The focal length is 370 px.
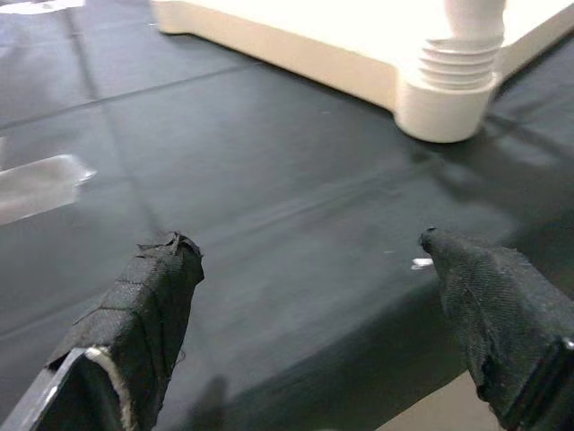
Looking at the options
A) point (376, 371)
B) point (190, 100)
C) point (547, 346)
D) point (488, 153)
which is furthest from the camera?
point (190, 100)

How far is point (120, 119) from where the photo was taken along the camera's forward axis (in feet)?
0.948

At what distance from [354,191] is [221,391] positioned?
129 mm

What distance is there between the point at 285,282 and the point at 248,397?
52 millimetres

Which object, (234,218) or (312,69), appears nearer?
(234,218)

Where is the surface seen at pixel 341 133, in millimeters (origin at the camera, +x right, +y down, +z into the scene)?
(39, -59, 261)

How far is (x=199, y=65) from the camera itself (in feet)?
1.161

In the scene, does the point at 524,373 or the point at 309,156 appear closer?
the point at 524,373

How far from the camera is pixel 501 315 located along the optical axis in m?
0.072

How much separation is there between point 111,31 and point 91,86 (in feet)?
0.507

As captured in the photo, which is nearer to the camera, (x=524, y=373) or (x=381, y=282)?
(x=524, y=373)

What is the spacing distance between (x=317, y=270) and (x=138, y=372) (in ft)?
0.383

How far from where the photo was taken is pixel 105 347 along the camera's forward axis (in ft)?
0.199

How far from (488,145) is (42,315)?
0.274 m

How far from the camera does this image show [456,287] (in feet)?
0.288

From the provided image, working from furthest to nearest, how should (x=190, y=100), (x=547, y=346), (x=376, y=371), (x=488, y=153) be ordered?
(x=190, y=100) > (x=488, y=153) > (x=376, y=371) > (x=547, y=346)

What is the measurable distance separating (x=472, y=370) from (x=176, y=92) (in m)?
0.311

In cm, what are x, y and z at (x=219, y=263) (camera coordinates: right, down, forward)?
(-3.4, 2.4, 18.4)

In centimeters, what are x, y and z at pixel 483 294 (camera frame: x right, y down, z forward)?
(4.3, 1.7, 7.8)

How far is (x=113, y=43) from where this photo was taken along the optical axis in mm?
411

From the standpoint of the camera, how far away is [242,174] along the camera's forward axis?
23.2cm

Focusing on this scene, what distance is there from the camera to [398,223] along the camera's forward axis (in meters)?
0.195

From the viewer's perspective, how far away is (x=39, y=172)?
0.800 feet
